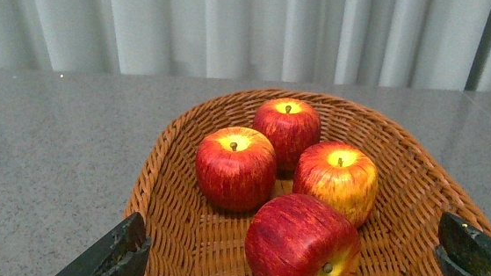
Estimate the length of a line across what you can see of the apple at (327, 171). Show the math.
Physical size ≈ 6.3 cm
Opposite edges: (301, 156), (374, 198)
Apparent size = √((374 - 301)² + (198 - 156)²) = 84 px
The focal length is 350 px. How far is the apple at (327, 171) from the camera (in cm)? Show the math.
Distance = focal length · physical size / apparent size = 350 · 6.3 / 84 = 26.2 cm
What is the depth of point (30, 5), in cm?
64.1
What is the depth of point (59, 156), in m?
0.407
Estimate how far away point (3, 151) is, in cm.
41.4
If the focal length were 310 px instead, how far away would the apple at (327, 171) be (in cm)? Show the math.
Distance = focal length · physical size / apparent size = 310 · 6.3 / 84 = 23.2 cm
